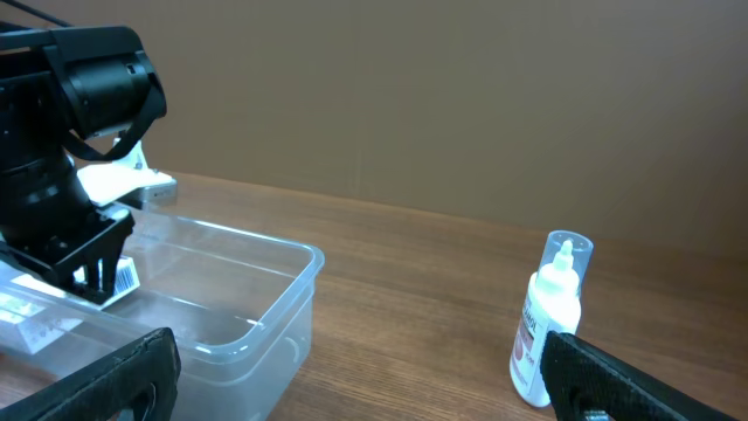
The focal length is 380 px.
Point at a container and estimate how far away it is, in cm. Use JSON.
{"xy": [227, 276], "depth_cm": 36.0}
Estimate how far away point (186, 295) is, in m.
0.397
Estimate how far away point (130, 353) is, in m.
0.076
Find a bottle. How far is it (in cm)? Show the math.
Location: (552, 310)
Edges: (523, 311), (577, 325)
Size in pixels = sqrt((577 - 523)**2 + (325 - 311)**2) = 56 px
Actual size ~ 4.0 cm
Distance from the camera = focal length * actual size / size in pixels = 380 * 4.0 / 56 = 27.1 cm
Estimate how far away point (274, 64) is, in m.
0.620
